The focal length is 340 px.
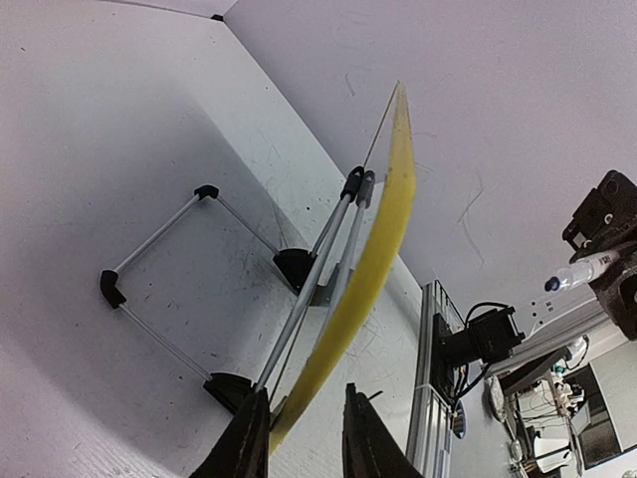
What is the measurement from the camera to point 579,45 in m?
0.42

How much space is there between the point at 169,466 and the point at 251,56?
66.0cm

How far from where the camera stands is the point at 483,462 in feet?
1.67

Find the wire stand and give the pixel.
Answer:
(160, 234)

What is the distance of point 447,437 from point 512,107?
0.58m

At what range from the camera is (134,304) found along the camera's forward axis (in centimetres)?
20.7

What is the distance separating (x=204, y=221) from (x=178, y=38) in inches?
12.63

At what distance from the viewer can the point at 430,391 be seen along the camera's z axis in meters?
0.46

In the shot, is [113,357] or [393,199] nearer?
[393,199]

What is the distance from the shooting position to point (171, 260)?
0.824 feet

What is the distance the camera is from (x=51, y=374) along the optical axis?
0.14 metres

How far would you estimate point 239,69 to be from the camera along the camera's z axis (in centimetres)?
53.1

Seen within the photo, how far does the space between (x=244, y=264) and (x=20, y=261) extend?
198 millimetres

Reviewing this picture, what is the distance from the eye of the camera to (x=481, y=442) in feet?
1.78

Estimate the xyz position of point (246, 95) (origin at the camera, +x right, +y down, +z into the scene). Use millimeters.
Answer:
(-101, -217, 500)

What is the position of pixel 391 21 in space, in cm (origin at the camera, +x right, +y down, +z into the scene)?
(15.2, -39.3, 53.5)

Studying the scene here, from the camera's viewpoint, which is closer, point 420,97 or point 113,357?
point 113,357

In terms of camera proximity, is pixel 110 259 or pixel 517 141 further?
pixel 517 141
